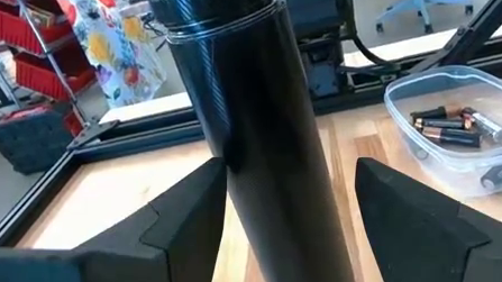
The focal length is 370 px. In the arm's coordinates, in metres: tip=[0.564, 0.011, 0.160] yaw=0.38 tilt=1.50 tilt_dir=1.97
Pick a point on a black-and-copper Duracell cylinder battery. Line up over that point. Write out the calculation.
Black-and-copper Duracell cylinder battery: pixel (490, 128)
Going straight down, the gripper lands at: (327, 276)
Offset right in the picture ≈ 0.155 m
Offset up in the picture ≈ 0.188 m
Picture right, in the arm's axes = (cos(yaw), sin(yaw)) = (cos(0.38), sin(0.38)) = (0.929, 0.371)
Picture up, in the arm's axes = (-sin(yaw), cos(yaw)) = (-0.371, 0.929)
Move = offset right × picture right + offset up × picture up = 0.155 × (0.929, 0.371) + 0.188 × (-0.371, 0.929) = (0.074, 0.232) m
New position = tip + move = (0.564, 0.011) + (0.074, 0.232) = (0.638, 0.243) m
Length of the move = √(0.074² + 0.232²) = 0.244 m
Lined up before moving (within 0.02 m)? 0.244 ≥ 0.02, so no
